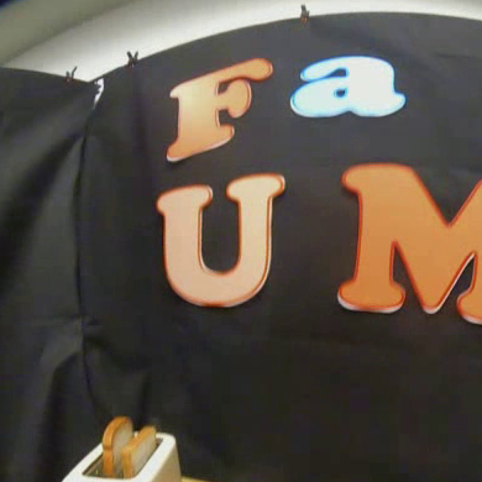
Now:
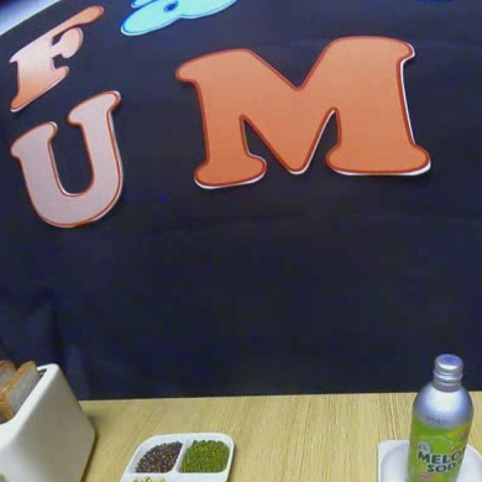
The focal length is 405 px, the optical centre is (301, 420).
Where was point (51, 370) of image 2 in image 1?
[167, 440]
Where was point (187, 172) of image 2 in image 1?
[331, 283]
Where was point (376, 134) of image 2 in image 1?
out of view
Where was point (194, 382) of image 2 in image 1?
[279, 479]
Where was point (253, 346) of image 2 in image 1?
[348, 458]
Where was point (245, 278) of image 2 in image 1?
[360, 396]
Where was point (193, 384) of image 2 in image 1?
[277, 481]
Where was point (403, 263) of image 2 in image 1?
out of view
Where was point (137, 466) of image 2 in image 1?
out of view
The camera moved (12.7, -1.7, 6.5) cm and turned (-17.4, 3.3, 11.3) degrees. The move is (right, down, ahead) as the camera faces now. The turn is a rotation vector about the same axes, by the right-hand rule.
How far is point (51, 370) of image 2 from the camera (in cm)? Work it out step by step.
Same point in image 1: (167, 440)
Lens distortion: too large to triangulate
Depth ≈ 53.0 cm
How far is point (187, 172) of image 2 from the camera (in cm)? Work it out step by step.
Same point in image 1: (331, 283)
Lens distortion: too large to triangulate
Depth ≈ 51.2 cm
